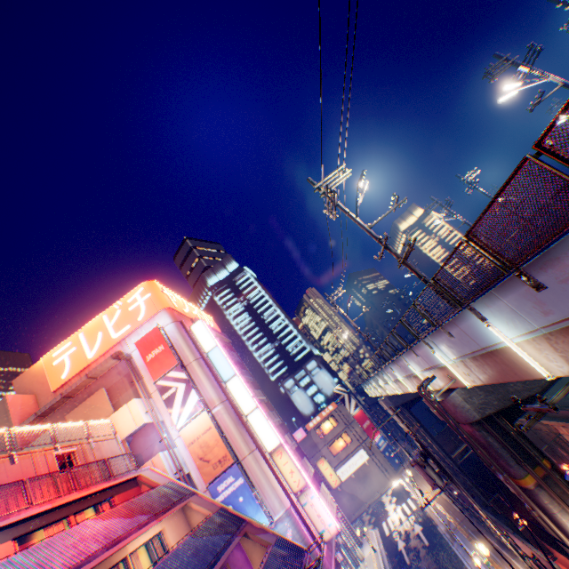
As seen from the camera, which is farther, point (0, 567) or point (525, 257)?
point (0, 567)

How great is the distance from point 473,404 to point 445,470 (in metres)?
5.85

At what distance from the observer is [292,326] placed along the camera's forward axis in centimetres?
7981

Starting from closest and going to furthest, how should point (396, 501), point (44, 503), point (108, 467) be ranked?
point (44, 503) < point (108, 467) < point (396, 501)

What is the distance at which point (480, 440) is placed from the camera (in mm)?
13250

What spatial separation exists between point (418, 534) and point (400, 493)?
10.4m

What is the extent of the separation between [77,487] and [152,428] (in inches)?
392

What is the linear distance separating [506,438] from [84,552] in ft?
59.0

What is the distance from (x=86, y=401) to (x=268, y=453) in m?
16.2

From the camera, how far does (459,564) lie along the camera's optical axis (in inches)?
747

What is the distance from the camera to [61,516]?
13.7 meters

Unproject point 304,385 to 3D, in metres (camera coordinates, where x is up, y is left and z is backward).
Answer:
(-26.07, -5.17, -73.50)

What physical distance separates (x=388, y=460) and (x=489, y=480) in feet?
41.3

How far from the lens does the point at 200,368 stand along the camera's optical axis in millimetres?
25266

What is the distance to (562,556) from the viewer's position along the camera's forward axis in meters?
21.4

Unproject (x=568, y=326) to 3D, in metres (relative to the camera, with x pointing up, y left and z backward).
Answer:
(-0.88, -5.92, -5.93)

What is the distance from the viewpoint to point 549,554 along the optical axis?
22.0 meters

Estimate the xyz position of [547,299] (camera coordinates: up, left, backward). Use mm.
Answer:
(-303, -5425, -5875)

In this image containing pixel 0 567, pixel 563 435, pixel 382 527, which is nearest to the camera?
pixel 0 567

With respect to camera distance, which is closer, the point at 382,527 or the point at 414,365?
the point at 414,365

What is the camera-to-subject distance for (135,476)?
1775 cm

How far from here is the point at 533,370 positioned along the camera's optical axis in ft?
25.6

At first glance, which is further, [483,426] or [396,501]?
[396,501]
